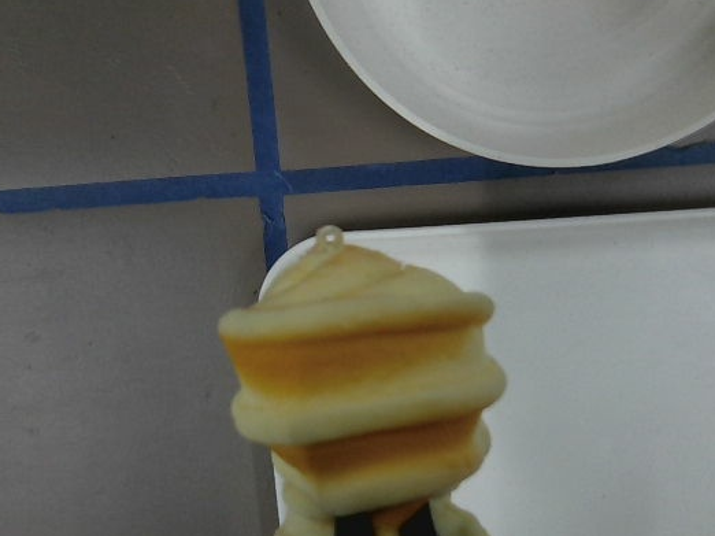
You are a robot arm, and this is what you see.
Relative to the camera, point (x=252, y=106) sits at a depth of 25.4 centimetres.
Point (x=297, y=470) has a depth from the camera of 13.4 centimetres.
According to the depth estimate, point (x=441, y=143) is 25.9 centimetres from the camera.
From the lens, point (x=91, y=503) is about 29.4 centimetres away.
